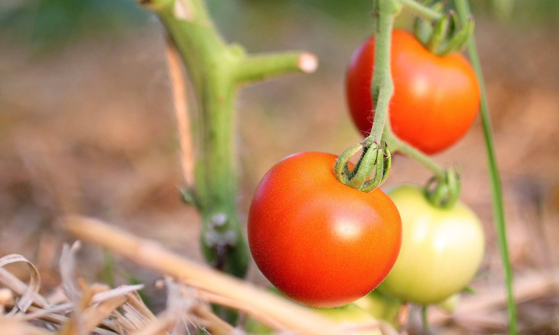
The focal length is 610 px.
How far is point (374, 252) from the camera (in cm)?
24.8
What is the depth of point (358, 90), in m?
0.326
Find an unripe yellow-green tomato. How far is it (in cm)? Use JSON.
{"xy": [433, 249], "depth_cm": 30.5}
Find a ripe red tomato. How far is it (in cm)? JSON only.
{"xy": [321, 232], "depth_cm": 24.5}
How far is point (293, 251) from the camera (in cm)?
24.8
